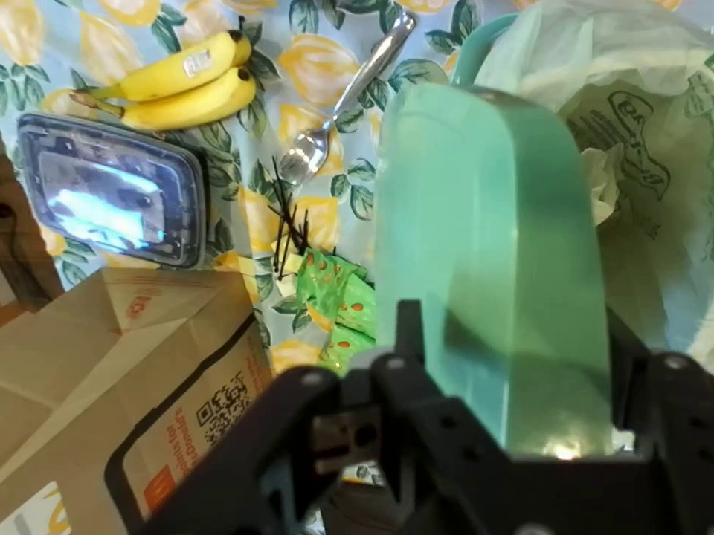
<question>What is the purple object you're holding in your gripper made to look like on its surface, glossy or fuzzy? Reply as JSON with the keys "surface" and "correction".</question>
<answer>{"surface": "glossy", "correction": "the object in the gripper is pale green, not purple"}</answer>
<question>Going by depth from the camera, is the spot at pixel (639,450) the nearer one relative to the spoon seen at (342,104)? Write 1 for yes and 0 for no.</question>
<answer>1</answer>
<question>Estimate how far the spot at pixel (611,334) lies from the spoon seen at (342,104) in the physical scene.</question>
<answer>17.3 in.</answer>
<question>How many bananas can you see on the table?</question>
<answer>There are two bananas.</answer>
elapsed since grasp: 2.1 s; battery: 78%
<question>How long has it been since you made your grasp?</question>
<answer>2.1 seconds</answer>
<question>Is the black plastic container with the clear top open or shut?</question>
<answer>The container is shut, with its clear lid on.</answer>
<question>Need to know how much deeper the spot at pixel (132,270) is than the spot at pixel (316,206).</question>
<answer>4.8 in.</answer>
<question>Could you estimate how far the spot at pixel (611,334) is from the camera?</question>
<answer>5.4 in.</answer>
